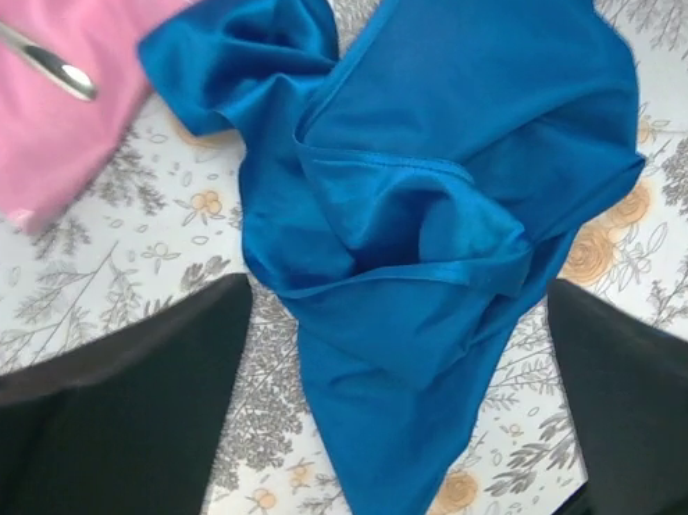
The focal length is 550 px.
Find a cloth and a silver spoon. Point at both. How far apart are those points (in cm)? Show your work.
Cloth: at (423, 172), depth: about 25.6 cm
Silver spoon: at (46, 61), depth: about 29.6 cm
Offset across the image: about 21.6 cm
Depth offset = 29.6 - 25.6 = 4.0 cm
Total distance = sqrt(offset across the image^2 + depth offset^2) = sqrt(21.6^2 + 4.0^2) = 22.0 cm
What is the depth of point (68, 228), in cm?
31.6
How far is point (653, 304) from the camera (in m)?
0.341
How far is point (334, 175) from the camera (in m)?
0.271
